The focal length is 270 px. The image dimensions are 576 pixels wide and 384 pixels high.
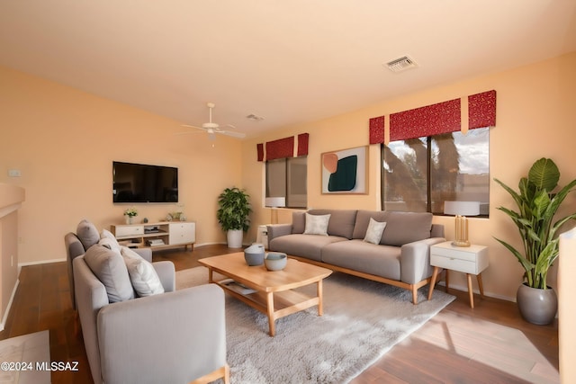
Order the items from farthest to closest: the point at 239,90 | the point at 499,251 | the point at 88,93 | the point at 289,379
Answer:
the point at 88,93 → the point at 239,90 → the point at 499,251 → the point at 289,379

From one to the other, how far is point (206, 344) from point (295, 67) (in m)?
3.08

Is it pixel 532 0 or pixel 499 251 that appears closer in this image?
pixel 532 0

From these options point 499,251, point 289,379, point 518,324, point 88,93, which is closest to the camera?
point 289,379

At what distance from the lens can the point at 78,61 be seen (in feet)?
12.6

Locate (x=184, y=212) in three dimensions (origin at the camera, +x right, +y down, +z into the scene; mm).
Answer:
(-2301, 462, 6078)

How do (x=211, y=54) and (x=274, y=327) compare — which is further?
(x=211, y=54)

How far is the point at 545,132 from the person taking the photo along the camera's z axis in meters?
2.80

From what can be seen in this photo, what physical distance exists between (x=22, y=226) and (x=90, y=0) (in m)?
3.77

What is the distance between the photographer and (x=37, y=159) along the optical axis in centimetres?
447

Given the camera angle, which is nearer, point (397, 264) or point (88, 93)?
point (397, 264)

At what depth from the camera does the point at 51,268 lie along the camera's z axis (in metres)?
4.27

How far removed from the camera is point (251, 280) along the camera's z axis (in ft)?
7.85

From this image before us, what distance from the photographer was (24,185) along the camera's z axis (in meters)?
4.38

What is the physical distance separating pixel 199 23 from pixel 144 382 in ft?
9.84

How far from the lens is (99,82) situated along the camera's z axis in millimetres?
4441

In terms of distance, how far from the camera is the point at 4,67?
4.26 meters

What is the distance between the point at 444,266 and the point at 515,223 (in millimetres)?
898

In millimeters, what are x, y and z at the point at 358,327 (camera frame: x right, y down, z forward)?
(607, 1168, 2340)

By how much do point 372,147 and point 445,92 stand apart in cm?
122

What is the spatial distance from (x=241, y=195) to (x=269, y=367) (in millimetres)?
4820

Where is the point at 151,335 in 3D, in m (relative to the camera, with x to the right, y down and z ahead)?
(-0.68, 0.72, 1.35)

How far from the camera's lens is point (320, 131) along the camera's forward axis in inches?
201
